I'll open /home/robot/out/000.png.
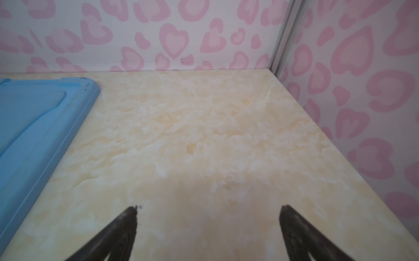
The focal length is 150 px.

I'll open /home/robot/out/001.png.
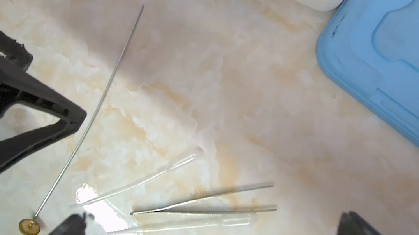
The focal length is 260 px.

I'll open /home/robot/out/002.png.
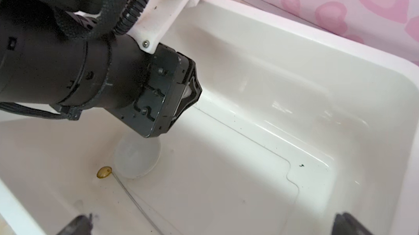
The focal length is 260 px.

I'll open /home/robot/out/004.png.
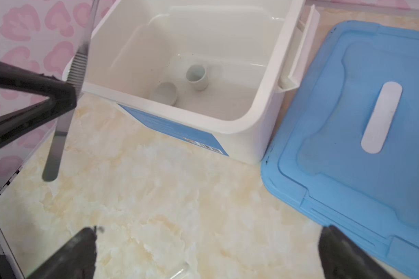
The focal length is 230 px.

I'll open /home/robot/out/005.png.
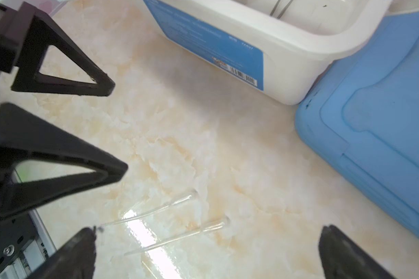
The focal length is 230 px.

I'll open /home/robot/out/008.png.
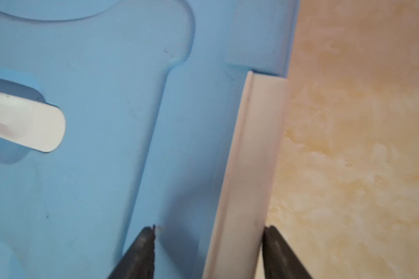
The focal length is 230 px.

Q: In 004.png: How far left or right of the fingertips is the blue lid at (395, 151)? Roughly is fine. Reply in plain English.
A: The left/right gap between the gripper fingers and the blue lid at (395, 151) measures 10 in to the right.
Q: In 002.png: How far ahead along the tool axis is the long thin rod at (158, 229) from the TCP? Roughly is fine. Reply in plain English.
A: Measured along the approach axis, the fingertips are short of the long thin rod at (158, 229) by 6 in.
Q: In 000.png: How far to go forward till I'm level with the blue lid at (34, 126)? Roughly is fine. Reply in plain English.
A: The axial distance from the jaws to the blue lid at (34, 126) is 6 in.
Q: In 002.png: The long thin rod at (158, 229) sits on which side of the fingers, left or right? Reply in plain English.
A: The lateral correction needed for the long thin rod at (158, 229) is to the left.
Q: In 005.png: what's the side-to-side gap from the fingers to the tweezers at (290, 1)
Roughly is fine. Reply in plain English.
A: Taken left-right from the claw, the tweezers at (290, 1) is located 5 in to the right.
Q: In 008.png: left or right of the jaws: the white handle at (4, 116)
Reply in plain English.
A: Measured against the claw, the white handle at (4, 116) lies left.
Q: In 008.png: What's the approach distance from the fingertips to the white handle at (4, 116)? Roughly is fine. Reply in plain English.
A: The gripper's remaining advance to be level with the white handle at (4, 116) is 3 in.
